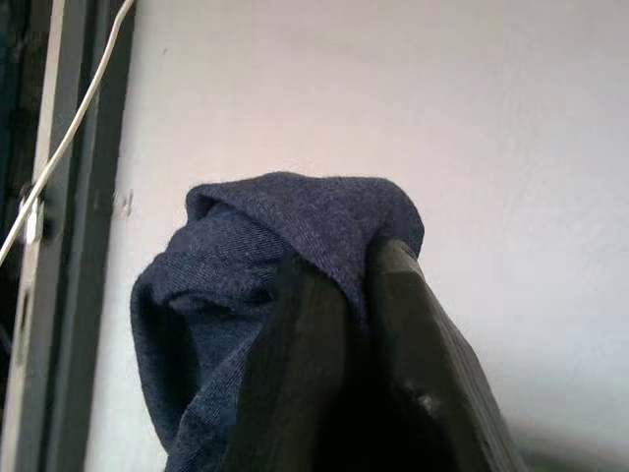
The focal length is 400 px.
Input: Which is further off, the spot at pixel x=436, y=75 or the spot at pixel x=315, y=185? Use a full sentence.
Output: Between the spot at pixel x=436, y=75 and the spot at pixel x=315, y=185, the more distant from the lens is the spot at pixel x=436, y=75.
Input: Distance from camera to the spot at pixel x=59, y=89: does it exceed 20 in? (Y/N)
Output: Y
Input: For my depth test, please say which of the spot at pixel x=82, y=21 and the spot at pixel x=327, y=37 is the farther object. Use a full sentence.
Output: Checking the spot at pixel x=82, y=21 against the spot at pixel x=327, y=37, the farther from the camera turns out to be the spot at pixel x=82, y=21.
